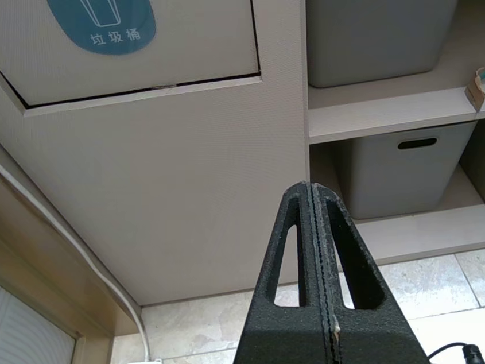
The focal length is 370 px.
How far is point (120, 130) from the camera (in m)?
0.494
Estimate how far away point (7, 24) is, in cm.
37.8
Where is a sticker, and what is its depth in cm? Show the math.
Location: (107, 26)
Edges: (61, 27), (155, 27)
Apparent size = 155 - 61 = 94 px
Real size ~ 9.6 cm
Depth = focal length * real size / apparent size = 370 * 9.6 / 94 = 37.8 cm
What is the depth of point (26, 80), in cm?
43.5
